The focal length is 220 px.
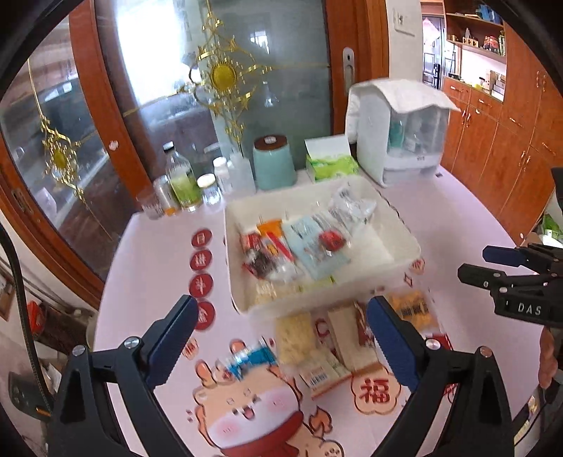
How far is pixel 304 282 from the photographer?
0.38m

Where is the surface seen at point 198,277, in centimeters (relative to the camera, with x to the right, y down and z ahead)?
(-16.9, 8.2, 42.5)

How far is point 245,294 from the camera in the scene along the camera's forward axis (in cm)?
35.7

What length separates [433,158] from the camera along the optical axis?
473 mm

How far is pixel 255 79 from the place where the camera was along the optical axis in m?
0.45

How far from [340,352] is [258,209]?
1.069 ft

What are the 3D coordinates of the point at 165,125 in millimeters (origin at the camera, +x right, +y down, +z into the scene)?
(-315, -312, 477)

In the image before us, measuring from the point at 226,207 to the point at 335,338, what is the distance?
32.2 cm

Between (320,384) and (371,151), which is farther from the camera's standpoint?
(371,151)

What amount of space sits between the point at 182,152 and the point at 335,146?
0.44 m

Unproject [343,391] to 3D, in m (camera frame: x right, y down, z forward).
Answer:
(0.094, 0.229, 0.254)

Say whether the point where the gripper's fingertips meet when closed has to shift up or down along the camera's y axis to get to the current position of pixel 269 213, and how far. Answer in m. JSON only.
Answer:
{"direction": "up", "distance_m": 0.090}

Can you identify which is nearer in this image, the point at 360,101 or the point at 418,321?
the point at 418,321

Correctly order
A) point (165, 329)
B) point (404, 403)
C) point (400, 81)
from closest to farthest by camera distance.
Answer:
point (165, 329) → point (404, 403) → point (400, 81)

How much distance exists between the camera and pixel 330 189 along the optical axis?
46.6cm

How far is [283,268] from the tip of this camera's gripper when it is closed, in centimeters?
25.3

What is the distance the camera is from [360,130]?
527 mm

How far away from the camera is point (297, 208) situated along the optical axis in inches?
19.02

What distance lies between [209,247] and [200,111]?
36.5 cm

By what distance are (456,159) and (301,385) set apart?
89.56 inches

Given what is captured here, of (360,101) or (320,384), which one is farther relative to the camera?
(360,101)

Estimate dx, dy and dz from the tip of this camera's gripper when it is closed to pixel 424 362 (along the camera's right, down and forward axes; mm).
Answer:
(53, 11, -74)

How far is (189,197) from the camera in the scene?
548 mm

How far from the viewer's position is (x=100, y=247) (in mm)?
742

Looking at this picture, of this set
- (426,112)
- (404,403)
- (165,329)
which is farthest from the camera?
(426,112)

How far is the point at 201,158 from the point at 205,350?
0.51 m

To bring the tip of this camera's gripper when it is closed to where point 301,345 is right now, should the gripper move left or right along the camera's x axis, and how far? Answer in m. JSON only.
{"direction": "right", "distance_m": 0.030}
